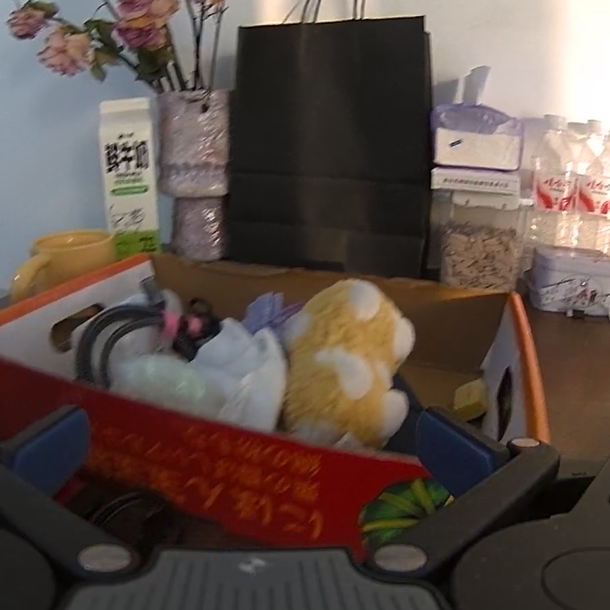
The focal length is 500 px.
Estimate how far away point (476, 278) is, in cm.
55.7
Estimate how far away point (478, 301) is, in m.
0.363
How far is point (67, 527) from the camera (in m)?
0.061
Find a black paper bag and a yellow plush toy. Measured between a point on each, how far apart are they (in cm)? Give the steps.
Black paper bag: pixel (329, 104), depth ~ 58.7 cm
Yellow plush toy: pixel (348, 339), depth ~ 25.2 cm
Gap in the image plane ~ 25.9 cm
Depth gap = 58.7 - 25.2 = 33.5 cm
Straight-line distance = sqrt(gap in the image plane**2 + depth gap**2) = sqrt(25.9**2 + 33.5**2) = 42.3 cm
